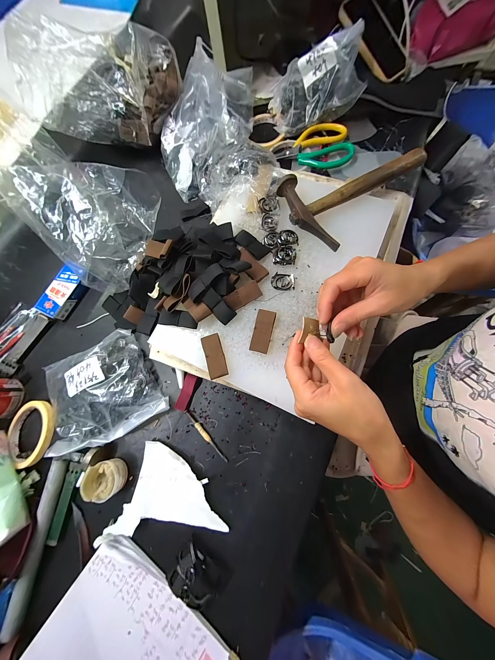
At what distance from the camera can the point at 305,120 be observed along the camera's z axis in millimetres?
426

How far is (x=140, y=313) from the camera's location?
1.178 feet

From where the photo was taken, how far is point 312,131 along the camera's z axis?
0.426 meters

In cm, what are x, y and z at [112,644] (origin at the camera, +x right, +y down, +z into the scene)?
(-16.0, 37.2, 25.1)

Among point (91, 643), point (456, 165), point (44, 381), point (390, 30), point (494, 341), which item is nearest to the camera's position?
point (494, 341)

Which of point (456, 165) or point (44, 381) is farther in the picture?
point (456, 165)

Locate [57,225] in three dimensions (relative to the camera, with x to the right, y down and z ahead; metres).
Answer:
(-0.250, -0.137, 0.279)

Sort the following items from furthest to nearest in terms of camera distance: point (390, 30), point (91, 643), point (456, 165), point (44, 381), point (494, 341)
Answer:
1. point (456, 165)
2. point (390, 30)
3. point (44, 381)
4. point (91, 643)
5. point (494, 341)

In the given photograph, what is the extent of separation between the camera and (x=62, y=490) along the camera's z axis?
30.5cm

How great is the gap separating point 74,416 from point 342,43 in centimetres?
75.8

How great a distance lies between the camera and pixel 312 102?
0.405 m

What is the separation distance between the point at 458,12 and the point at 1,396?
103.6cm

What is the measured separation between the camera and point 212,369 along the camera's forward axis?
28.7 cm

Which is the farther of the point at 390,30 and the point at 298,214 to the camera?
the point at 390,30

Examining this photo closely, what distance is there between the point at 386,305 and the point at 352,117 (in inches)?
18.11

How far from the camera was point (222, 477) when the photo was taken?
0.983 feet

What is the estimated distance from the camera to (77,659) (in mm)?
238

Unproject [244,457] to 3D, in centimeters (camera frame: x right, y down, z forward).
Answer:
(-0.5, 18.4, 30.5)

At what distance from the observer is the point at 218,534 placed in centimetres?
27.7

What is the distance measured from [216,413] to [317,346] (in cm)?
19.6

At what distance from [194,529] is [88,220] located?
0.437 meters

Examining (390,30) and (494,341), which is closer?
(494,341)

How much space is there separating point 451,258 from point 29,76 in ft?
2.100
